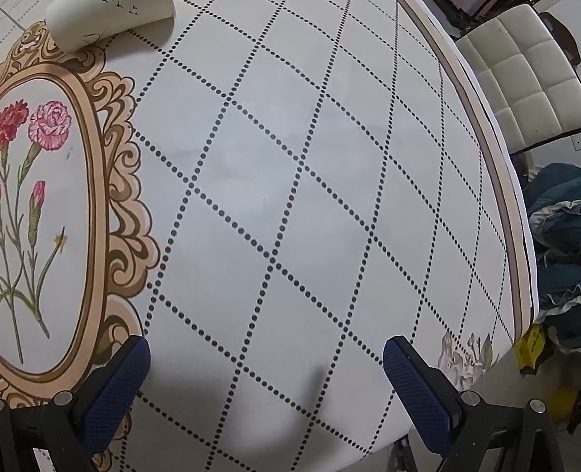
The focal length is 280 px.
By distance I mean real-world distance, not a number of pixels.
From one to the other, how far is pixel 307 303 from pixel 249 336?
40 mm

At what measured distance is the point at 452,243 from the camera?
0.204 meters

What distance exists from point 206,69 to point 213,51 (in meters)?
0.020

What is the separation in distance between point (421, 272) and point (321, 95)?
148 millimetres

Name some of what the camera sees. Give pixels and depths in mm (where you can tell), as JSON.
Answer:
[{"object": "white chair", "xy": [527, 77]}, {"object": "round table", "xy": [314, 176], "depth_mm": 175}]

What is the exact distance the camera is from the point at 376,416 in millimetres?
168

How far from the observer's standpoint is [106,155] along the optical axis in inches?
5.54

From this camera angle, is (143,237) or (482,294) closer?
(143,237)

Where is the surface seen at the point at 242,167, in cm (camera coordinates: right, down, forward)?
(-2.8, -4.1, 16.4)

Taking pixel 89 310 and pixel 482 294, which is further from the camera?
pixel 482 294

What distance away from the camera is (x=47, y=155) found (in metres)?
0.128

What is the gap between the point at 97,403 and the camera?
5.6cm

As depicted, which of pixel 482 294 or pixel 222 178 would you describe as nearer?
pixel 222 178

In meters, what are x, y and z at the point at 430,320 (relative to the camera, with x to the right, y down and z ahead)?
(0.109, 0.063, 0.189)

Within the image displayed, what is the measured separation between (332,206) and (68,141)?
18.2 centimetres

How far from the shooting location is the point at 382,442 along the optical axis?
16.7cm

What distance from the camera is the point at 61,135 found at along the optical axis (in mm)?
132

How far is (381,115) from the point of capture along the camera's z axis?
19.9 cm
